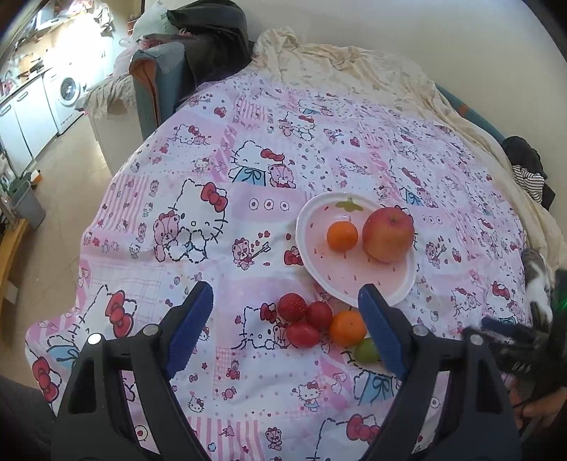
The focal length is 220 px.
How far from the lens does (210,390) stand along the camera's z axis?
0.538 ft

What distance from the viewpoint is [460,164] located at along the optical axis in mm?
575

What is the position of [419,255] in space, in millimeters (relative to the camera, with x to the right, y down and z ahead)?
(232, 48, 325)

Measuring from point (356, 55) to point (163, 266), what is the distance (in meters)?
1.517

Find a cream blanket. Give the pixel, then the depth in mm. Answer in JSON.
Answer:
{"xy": [354, 71], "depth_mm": 1019}

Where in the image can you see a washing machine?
[69, 90]

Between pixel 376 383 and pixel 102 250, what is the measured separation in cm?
36.6

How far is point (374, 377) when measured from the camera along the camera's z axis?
0.185 m

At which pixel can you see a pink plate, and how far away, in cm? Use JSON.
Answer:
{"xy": [354, 283], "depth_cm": 28.2}

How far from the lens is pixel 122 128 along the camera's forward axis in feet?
1.831

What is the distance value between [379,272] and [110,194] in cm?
43.1

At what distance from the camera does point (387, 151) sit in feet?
1.584

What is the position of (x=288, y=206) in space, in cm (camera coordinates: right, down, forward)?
(0.5, -3.1, 32.2)

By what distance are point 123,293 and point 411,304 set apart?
1.233 ft

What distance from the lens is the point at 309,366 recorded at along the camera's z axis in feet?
0.651

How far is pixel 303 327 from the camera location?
0.211 m

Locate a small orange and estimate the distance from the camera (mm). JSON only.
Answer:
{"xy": [342, 235], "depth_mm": 286}

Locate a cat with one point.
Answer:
(536, 279)

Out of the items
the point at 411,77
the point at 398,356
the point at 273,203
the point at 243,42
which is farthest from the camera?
the point at 411,77

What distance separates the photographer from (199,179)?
11.68 inches

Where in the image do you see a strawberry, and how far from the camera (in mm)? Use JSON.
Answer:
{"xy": [292, 306], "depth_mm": 220}

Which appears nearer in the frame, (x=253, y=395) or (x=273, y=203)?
(x=253, y=395)

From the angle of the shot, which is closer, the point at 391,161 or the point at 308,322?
the point at 308,322
